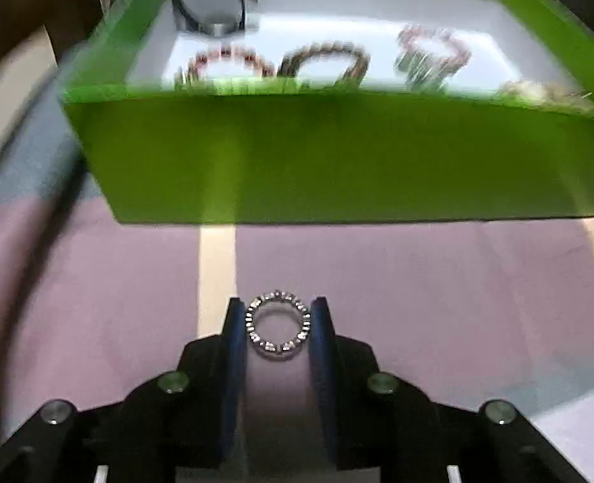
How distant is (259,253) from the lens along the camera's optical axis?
16.0 cm

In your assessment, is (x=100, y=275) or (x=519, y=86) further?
(x=519, y=86)

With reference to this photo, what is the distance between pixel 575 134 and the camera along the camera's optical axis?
0.415 ft

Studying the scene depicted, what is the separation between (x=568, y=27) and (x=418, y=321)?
0.22 m

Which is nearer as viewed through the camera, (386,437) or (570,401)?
(386,437)

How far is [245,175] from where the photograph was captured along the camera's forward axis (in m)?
0.14

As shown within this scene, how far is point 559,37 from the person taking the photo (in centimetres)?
19.7

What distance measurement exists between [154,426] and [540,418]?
14.5 cm

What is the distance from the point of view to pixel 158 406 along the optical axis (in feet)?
0.24

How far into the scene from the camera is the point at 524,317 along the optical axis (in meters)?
0.15

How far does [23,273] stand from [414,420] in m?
0.14

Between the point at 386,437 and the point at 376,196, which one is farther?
the point at 376,196

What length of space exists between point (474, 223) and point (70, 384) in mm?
188

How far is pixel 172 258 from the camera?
0.15 meters

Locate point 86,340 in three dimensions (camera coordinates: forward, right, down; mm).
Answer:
(131, -80, 39)

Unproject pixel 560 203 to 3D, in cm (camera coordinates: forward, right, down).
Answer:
(16.8, 13.7, -1.6)

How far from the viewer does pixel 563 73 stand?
20.2 centimetres

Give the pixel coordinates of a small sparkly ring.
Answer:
(277, 333)
